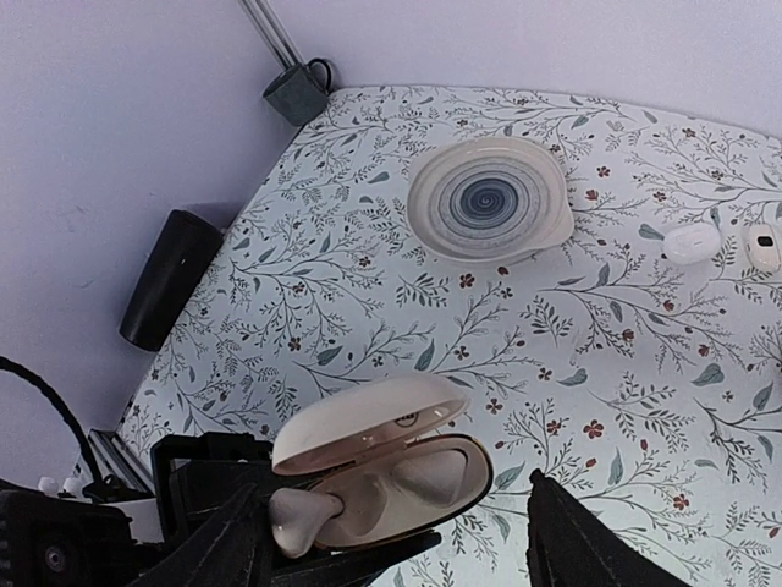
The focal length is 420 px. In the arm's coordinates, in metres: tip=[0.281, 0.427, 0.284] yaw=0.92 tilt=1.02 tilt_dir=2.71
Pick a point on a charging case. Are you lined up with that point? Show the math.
Charging case: at (362, 431)
Where the gripper would land if lowered vertically: (403, 505)
Offset right in the picture ≈ -0.004 m
Offset up in the picture ≈ 0.018 m
Picture right, in the arm's axes = (cos(yaw), sin(yaw)) = (cos(0.92), sin(0.92)) = (0.606, 0.796)
Picture up, in the arm's axes = (-sin(yaw), cos(yaw)) = (-0.796, 0.606)
Move = offset right · picture right + offset up · picture up = -0.004 · (0.606, 0.796) + 0.018 · (-0.796, 0.606) = (-0.017, 0.008) m
Target = tip + move = (0.281, 0.427) + (-0.017, 0.008) = (0.264, 0.435) m
Length of the move = √((-0.017)² + 0.008²) = 0.019 m
Lined up (within 0.02 m)? 0.019 < 0.02, so yes
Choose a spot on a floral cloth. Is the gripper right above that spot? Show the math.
Floral cloth: at (617, 369)
Where the gripper would land if lowered vertically: (403, 505)
Offset right in the picture ≈ 0.113 m
Offset up in the picture ≈ 0.106 m
Picture right, in the arm's axes = (cos(yaw), sin(yaw)) = (cos(0.92), sin(0.92)) = (0.606, 0.796)
Picture up, in the arm's axes = (-sin(yaw), cos(yaw)) = (-0.796, 0.606)
Move = offset right · picture right + offset up · picture up = 0.113 · (0.606, 0.796) + 0.106 · (-0.796, 0.606) = (-0.016, 0.154) m
Target = tip + move = (0.281, 0.427) + (-0.016, 0.154) = (0.265, 0.581) m
Length of the move = √((-0.016)² + 0.154²) = 0.155 m
Lined up (within 0.02 m)? 0.155 ≥ 0.02, so no
